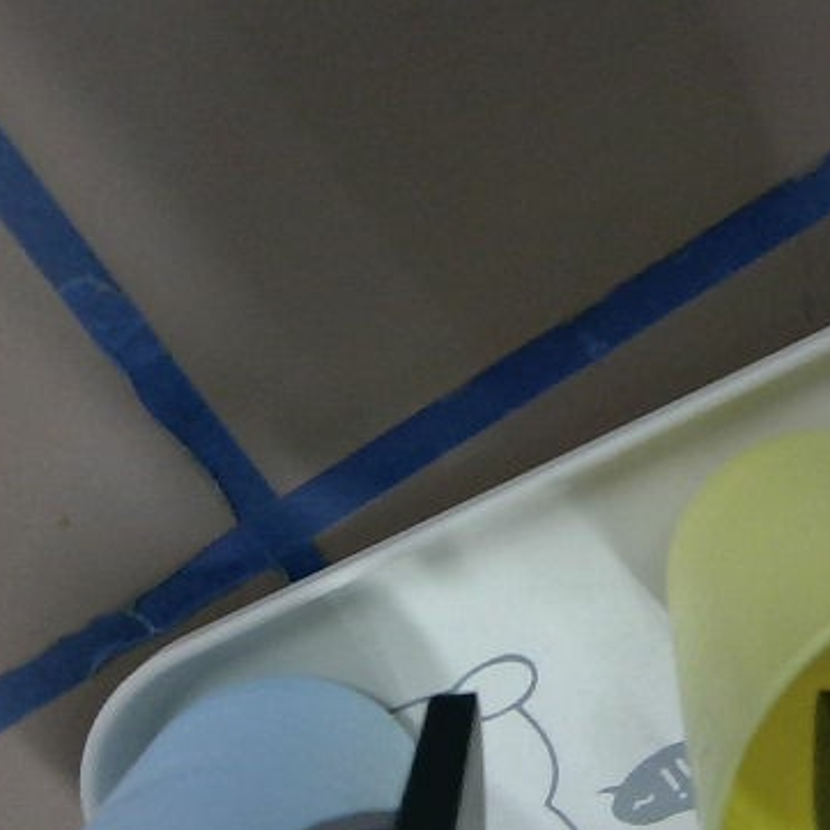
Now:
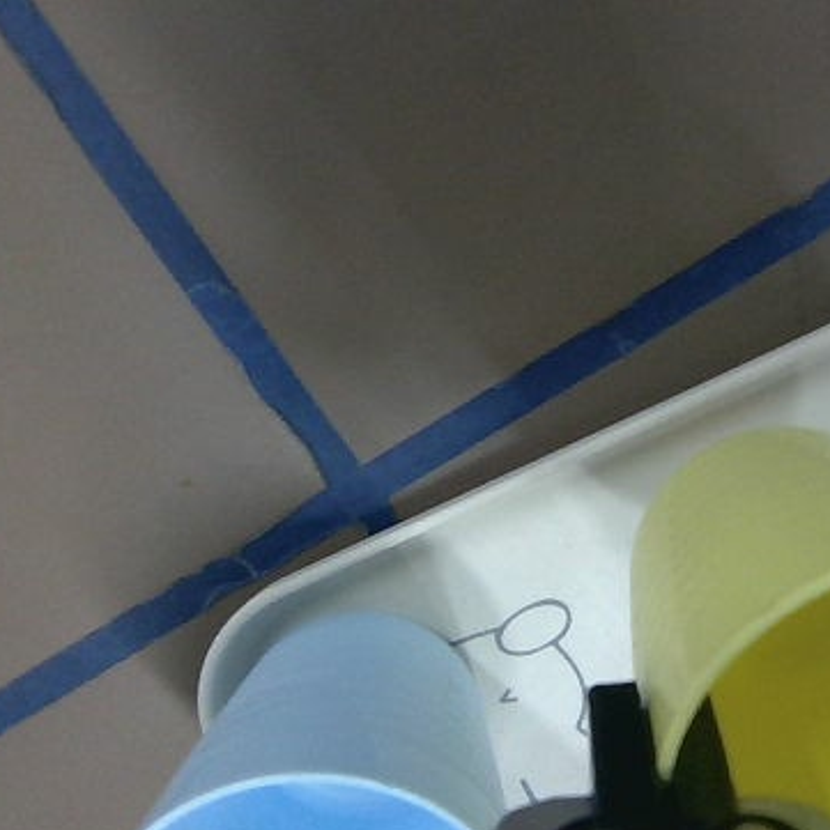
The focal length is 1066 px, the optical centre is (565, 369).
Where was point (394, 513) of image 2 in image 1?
[320, 555]
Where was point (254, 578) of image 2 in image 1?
[151, 635]
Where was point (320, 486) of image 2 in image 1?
[230, 522]
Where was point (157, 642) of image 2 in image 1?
[35, 713]
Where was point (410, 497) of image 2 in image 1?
[340, 534]
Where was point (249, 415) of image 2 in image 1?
[139, 438]
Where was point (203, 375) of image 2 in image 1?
[81, 391]
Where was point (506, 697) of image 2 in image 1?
hidden
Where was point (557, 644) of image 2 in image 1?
[521, 708]
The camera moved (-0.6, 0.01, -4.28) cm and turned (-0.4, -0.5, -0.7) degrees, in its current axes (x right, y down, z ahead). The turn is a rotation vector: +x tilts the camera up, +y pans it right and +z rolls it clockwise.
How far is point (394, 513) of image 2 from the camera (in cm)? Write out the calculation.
In image 1: (320, 555)
Lens distortion: small
Without the rotation = (320, 555) rotated by (0.4, 0.5, 0.7) degrees = (328, 544)
Disparity in x = 328 - 394 = -66 px
Pixels from centre = 328 - 565 = -237 px
Depth = (focal length * move right - pixels from centre * move ahead) / disparity = (1066 * (-0.6) - (-237) * (-4.28)) / (-66) = (-639.6 - 1014.36) / (-66) = -1653.96 / (-66) = 25.1 cm
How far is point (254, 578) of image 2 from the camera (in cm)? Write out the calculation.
In image 1: (151, 635)
Lens distortion: small
Without the rotation = (151, 635) rotated by (0.4, 0.5, 0.7) degrees = (159, 621)
Disparity in x = 159 - 254 = -95 px
Pixels from centre = 159 - 565 = -406 px
Depth = (focal length * move right - pixels from centre * move ahead) / disparity = (1066 * (-0.6) - (-406) * (-4.28)) / (-95) = (-639.6 - 1737.68) / (-95) = -2377.28 / (-95) = 25.0 cm
